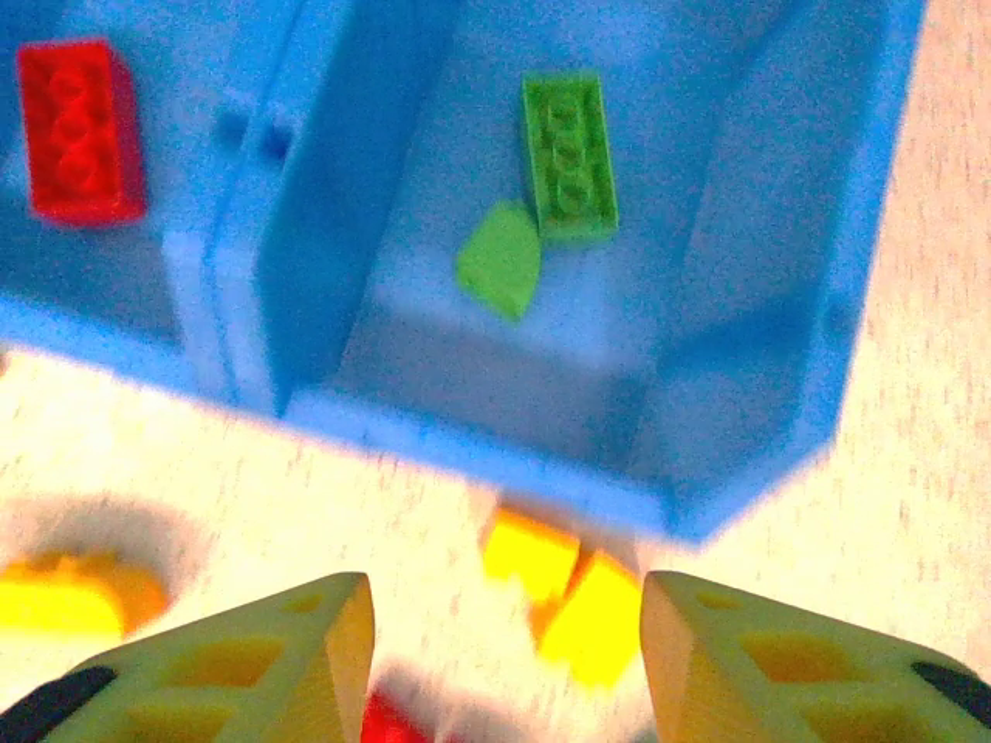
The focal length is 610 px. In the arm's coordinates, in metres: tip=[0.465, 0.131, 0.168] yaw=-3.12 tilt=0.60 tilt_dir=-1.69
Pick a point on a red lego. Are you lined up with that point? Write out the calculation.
Red lego: pixel (78, 89)
Where the gripper would land, going straight down: (469, 516)
Gap right in the image ≈ -0.150 m
Gap up in the image ≈ 0.163 m
Image right, in the arm's axes = (cos(yaw), sin(yaw)) = (cos(-3.12), sin(-3.12)) = (-1.000, -0.022)
Image up, in the arm's axes = (-sin(yaw), cos(yaw)) = (0.022, -1.000)
Move = gap right × image right + gap up × image up = -0.150 × (-1.000, -0.022) + 0.163 × (0.022, -1.000) = (0.154, -0.160) m
Goal = tip + move = (0.465, 0.131) + (0.154, -0.160) = (0.619, -0.029) m
Length of the move = √(0.154² + (-0.160)²) = 0.222 m
Lined up (within 0.02 m)? 0.222 ≥ 0.02, so no
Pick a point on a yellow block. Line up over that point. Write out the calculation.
Yellow block: pixel (53, 592)
Where the gripper would land, going straight down: (469, 516)
Gap right in the image ≈ -0.142 m
Gap up in the image ≈ -0.021 m
Image right, in the arm's axes = (cos(yaw), sin(yaw)) = (cos(-3.12), sin(-3.12)) = (-1.000, -0.022)
Image up, in the arm's axes = (-sin(yaw), cos(yaw)) = (0.022, -1.000)
Move = gap right × image right + gap up × image up = -0.142 × (-1.000, -0.022) + (-0.021) × (0.022, -1.000) = (0.142, 0.024) m
Goal = tip + move = (0.465, 0.131) + (0.142, 0.024) = (0.607, 0.155) m
Length of the move = √(0.142² + 0.024²) = 0.144 m
Already lined up (within 0.02 m)? 0.144 ≥ 0.02, so no
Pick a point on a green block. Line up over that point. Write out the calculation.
Green block: pixel (497, 267)
Where the gripper would land, going straight down: (469, 516)
Gap right in the image ≈ 0.009 m
Gap up in the image ≈ 0.092 m
Image right, in the arm's axes = (cos(yaw), sin(yaw)) = (cos(-3.12), sin(-3.12)) = (-1.000, -0.022)
Image up, in the arm's axes = (-sin(yaw), cos(yaw)) = (0.022, -1.000)
Move = gap right × image right + gap up × image up = 0.009 × (-1.000, -0.022) + 0.092 × (0.022, -1.000) = (-0.007, -0.092) m
Goal = tip + move = (0.465, 0.131) + (-0.007, -0.092) = (0.458, 0.039) m
Length of the move = √((-0.007)² + (-0.092)²) = 0.092 m
Already lined up (within 0.02 m)? 0.092 ≥ 0.02, so no
